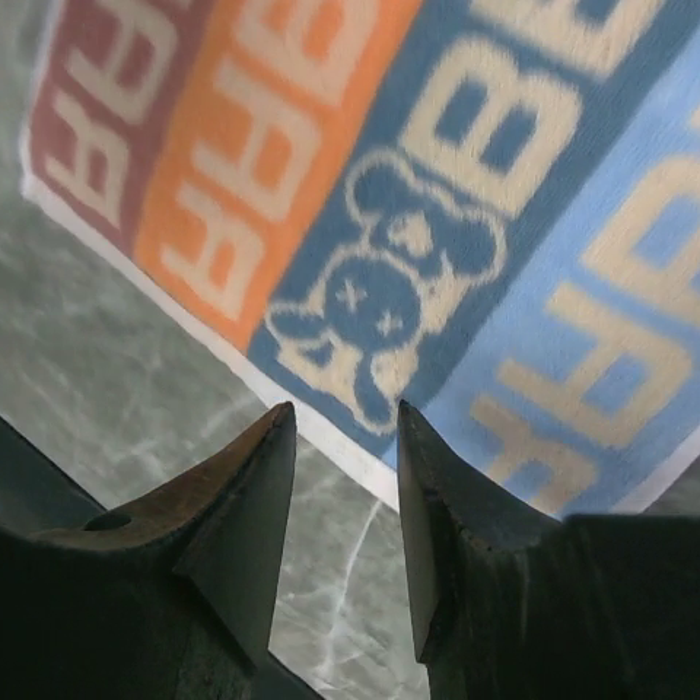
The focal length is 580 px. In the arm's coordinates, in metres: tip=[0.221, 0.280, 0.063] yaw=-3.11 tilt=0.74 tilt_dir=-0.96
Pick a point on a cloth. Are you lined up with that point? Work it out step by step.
Cloth: at (525, 219)
Where the gripper would land if lowered straight down: (403, 374)
Gap right in the picture ≈ 0.035 m
Gap up in the picture ≈ 0.049 m
Picture right, in the arm's axes = (cos(yaw), sin(yaw)) = (cos(-3.11), sin(-3.11)) = (-1.000, -0.032)
Picture up, in the arm's axes = (-sin(yaw), cos(yaw)) = (0.032, -1.000)
Move = gap right · picture right + gap up · picture up = 0.035 · (-1.000, -0.032) + 0.049 · (0.032, -1.000) = (-0.033, -0.050) m
Target = tip + move = (0.221, 0.280) + (-0.033, -0.050) = (0.188, 0.230) m
Length of the move = √((-0.033)² + (-0.050)²) = 0.060 m
Lined up (within 0.02 m)? 0.060 ≥ 0.02, so no
